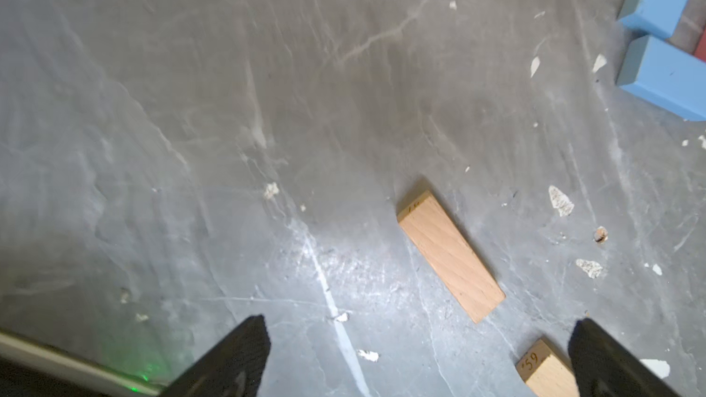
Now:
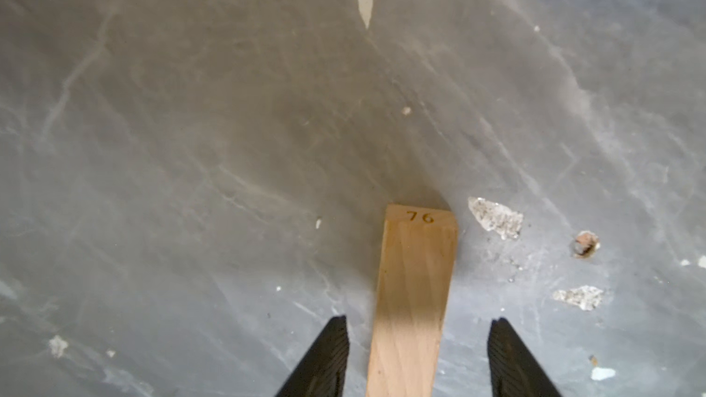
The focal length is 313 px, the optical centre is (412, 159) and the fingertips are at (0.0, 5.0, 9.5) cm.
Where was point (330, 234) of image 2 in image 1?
[471, 178]
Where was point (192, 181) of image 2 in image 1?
[410, 118]
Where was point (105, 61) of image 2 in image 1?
[397, 37]
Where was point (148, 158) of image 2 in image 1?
[392, 95]
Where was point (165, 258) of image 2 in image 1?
[371, 156]
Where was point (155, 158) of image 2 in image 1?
[396, 97]
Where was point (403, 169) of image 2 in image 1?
[523, 156]
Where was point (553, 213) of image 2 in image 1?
[589, 210]
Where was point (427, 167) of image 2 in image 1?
[535, 159]
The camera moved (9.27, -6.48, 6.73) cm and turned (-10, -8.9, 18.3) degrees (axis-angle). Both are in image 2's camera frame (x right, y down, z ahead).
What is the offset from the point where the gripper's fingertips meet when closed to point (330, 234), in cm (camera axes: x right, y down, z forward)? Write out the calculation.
Same point in image 1: (471, 178)
Lens distortion: small
With the camera's turn undone = (471, 178) rotated by (10, 8.9, -18.3) degrees = (518, 95)
Shift in x = 518 - 330 = 188 px
Pixels from centre = 518 - 412 = 106 px
Depth = (focal length × move right - pixels from centre × move ahead) / shift = (313 × 9.27 - 106 × 6.73) / 188 = (2901.51 - 713.38) / 188 = 2188.13 / 188 = 11.6 cm
Right of the camera ≈ -3.1 cm
Down from the camera ≈ 2.6 cm
Offset = (right, down, depth) - fingertips = (-3.1, 2.6, 11.6) - (0.0, 5.0, 9.5) = (-3.1, -2.4, 2.1) cm
If I closed now, would that point be between the fingertips? no
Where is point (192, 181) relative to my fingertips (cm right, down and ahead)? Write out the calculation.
Same point in image 1: (410, 118)
Lens distortion: small
With the camera's turn undone = (410, 118) rotated by (10, 8.9, -18.3) degrees = (437, 56)
Shift in x = 437 - 192 = 245 px
Pixels from centre = 437 - 412 = 25 px
Depth = (focal length × move right - pixels from centre × move ahead) / shift = (313 × 9.27 - 25 × 6.73) / 245 = (2901.51 - 168.25) / 245 = 2733.26 / 245 = 11.2 cm
Right of the camera = (x - centre x) × depth / focal length = (192 - 412) × 11.2 / 313 = -7.9 cm
Down from the camera = (y - centre y) × depth / focal length = (181 - 159) × 11.2 / 313 = 0.8 cm
Offset = (right, down, depth) - fingertips = (-7.9, 0.8, 11.2) - (0.0, 5.0, 9.5) = (-7.9, -4.2, 1.7) cm
If I closed now, would that point be between the fingertips? no
